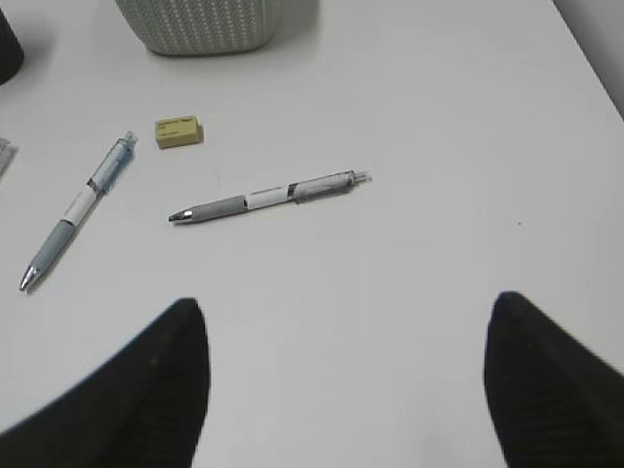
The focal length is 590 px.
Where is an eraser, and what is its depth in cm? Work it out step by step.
Pixel: (181, 130)
Opposite edges: (155, 135), (202, 127)
Span in pixels = sqrt((202 - 155)^2 + (135 - 127)^2) = 48 px
Real span: about 3.6 cm
Depth = focal length * real span / span in pixels = 590 * 3.6 / 48 = 44.2 cm
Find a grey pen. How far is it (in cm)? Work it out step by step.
Pixel: (335, 184)
Opposite edges: (172, 221), (369, 176)
Span in pixels = sqrt((369 - 172)^2 + (221 - 176)^2) = 202 px
Real span: about 14.6 cm
Depth = focal length * real span / span in pixels = 590 * 14.6 / 202 = 42.6 cm
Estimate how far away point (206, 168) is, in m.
0.453
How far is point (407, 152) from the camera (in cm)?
46.0
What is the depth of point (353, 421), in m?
0.336
